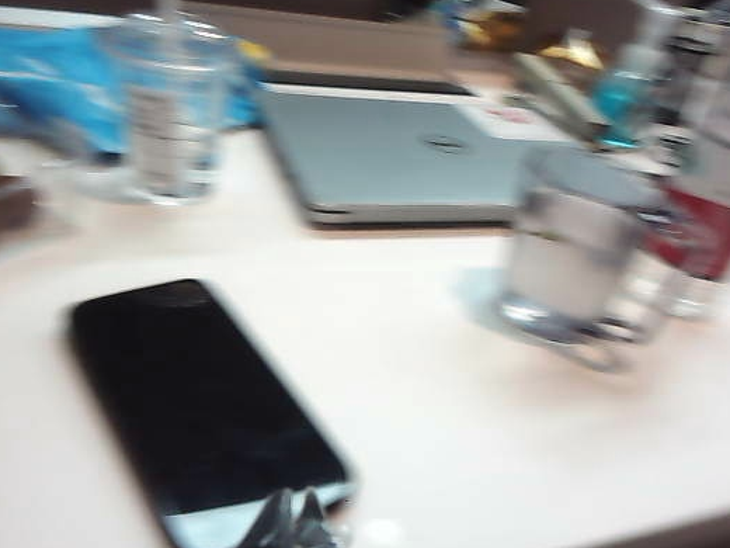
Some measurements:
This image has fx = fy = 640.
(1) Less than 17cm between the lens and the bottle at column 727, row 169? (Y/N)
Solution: N
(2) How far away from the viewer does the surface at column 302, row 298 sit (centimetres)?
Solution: 39.3cm
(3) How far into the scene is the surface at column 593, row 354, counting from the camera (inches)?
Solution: 15.8in
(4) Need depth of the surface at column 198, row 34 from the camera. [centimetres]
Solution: 42.8cm
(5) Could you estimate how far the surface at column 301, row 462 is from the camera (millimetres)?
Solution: 281mm
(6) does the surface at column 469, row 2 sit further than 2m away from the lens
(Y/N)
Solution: N
